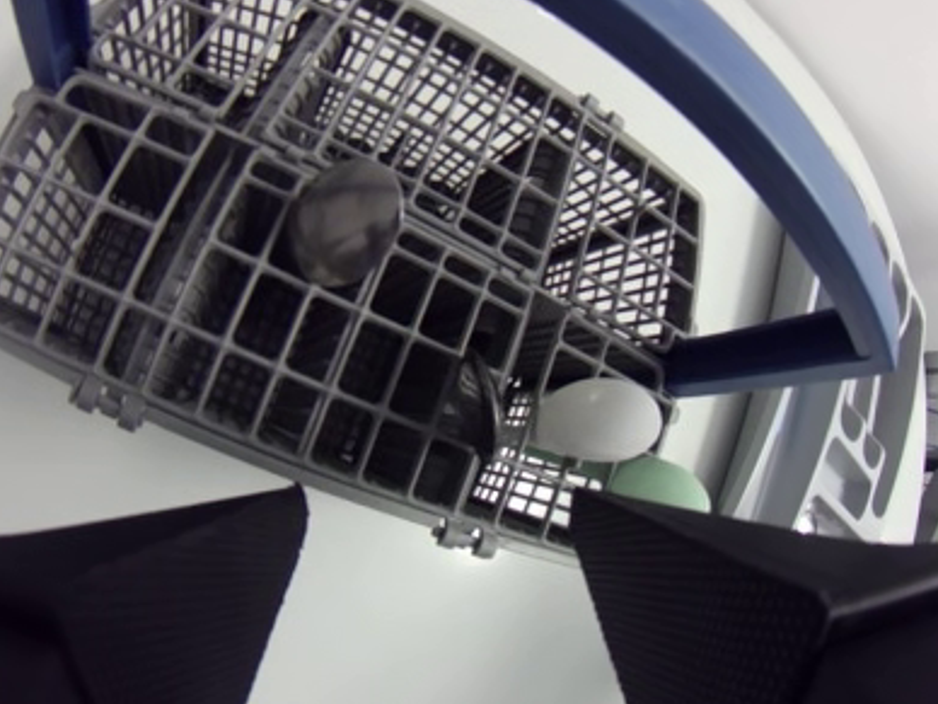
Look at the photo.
Q1. Assuming x increases rightward, does the blue handle have a smaller x-coordinate than the image's centre pixel?
A1. No.

Q2. If the blue handle were pushed directly away from the centre of the photo, which way would it move in the image, left or right?
A2. Right.

